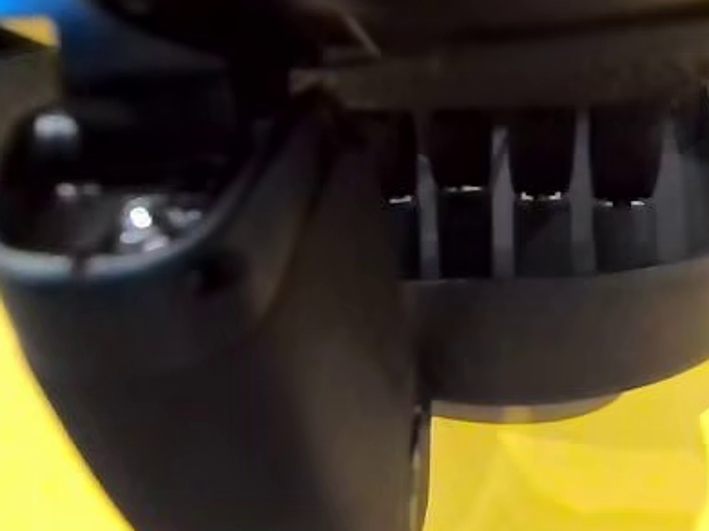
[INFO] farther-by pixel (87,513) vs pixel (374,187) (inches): 3.2
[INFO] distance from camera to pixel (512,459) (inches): 5.8
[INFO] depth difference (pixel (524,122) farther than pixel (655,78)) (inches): 1.9
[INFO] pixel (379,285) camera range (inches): 2.4
